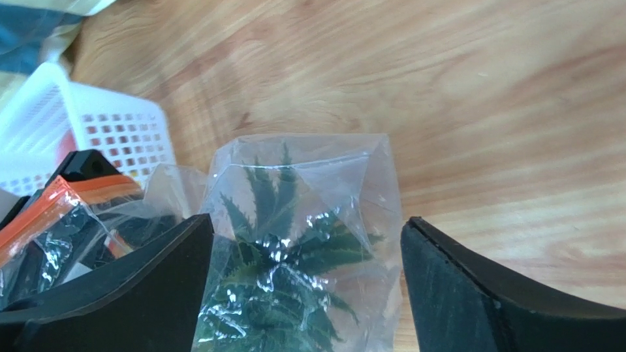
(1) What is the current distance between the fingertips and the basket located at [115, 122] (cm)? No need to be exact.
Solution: 28 centimeters
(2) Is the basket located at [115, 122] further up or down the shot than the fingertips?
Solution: up
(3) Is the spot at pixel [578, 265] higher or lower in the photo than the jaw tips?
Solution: lower
